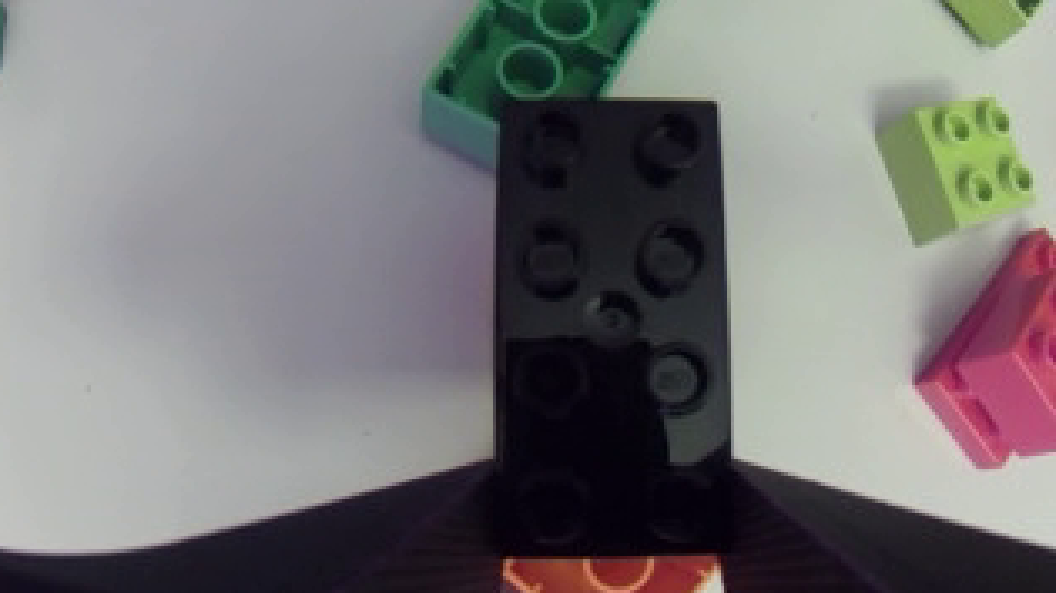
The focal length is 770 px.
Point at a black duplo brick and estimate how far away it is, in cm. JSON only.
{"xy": [608, 262], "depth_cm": 10.6}
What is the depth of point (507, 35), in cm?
15.5
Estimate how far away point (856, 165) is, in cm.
18.8
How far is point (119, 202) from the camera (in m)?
0.137
